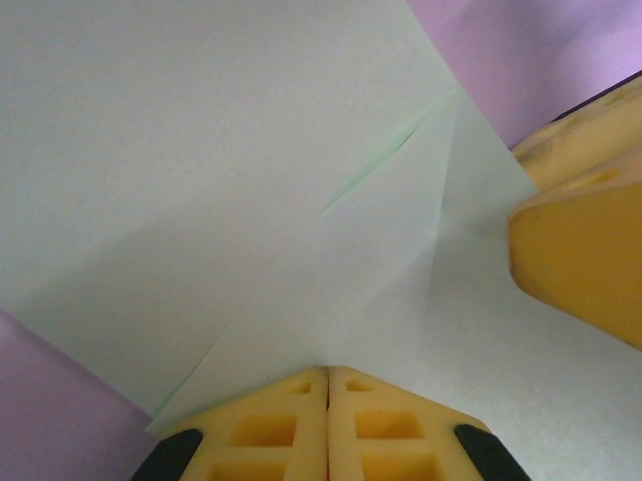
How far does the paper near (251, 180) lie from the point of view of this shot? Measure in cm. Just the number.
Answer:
7.7
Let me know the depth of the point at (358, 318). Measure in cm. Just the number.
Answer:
9.8
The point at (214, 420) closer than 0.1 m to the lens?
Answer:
yes
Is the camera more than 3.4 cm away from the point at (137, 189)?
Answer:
yes
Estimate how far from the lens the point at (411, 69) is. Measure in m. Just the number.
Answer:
0.098
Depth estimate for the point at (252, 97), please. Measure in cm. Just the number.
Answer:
7.5
